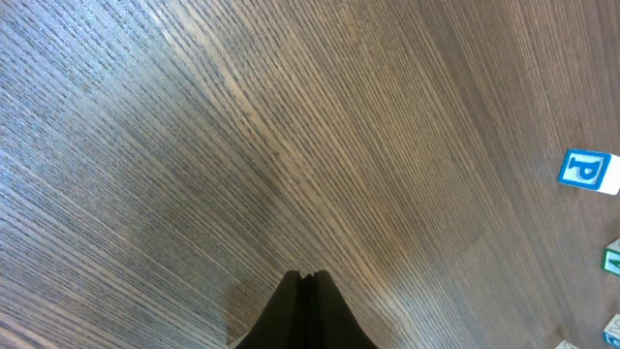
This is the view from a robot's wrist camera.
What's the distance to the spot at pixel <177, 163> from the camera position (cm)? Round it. Depth: 14 centimetres.
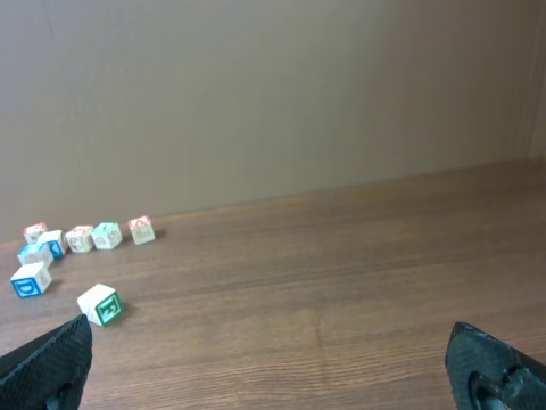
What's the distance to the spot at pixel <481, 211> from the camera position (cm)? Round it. Depth: 50 centimetres.
